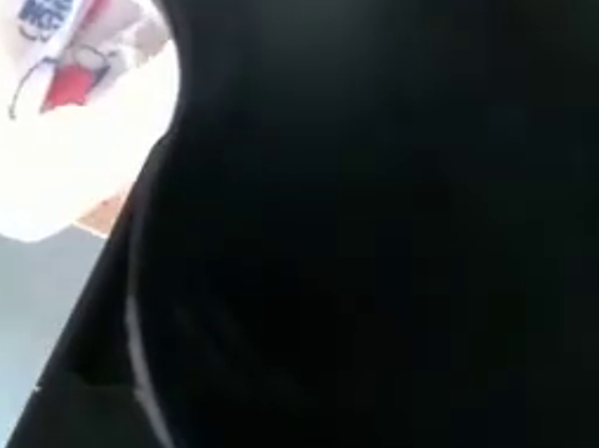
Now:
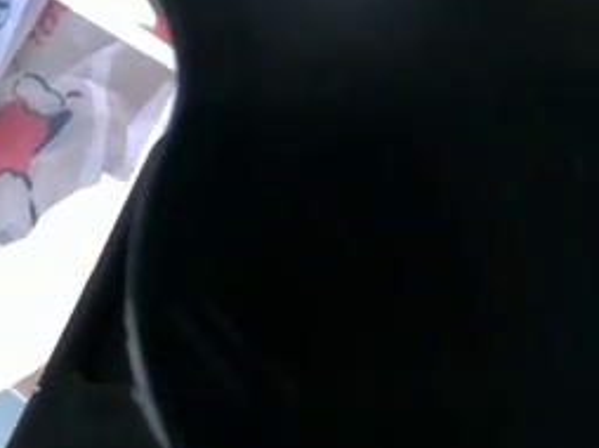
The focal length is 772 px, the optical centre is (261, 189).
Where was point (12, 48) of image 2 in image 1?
[71, 32]
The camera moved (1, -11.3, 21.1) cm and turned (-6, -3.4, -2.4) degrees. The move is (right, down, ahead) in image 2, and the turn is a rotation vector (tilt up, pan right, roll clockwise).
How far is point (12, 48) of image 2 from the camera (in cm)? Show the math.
Same point in image 1: (71, 32)
Lens distortion: small
Corrected for the turn = (71, 32) rotated by (6, 3.4, 2.4) degrees = (123, -59)
Parallax in x = 123 - 12 = 111 px
Pixels from centre = 123 - 261 = -138 px
Depth = (focal length × move right - pixels from centre × move ahead) / parallax = (772 × 1 - (-138) × 21.1) / 111 = (772 - (-2911.8)) / 111 = 3683.8 / 111 = 33.2 cm
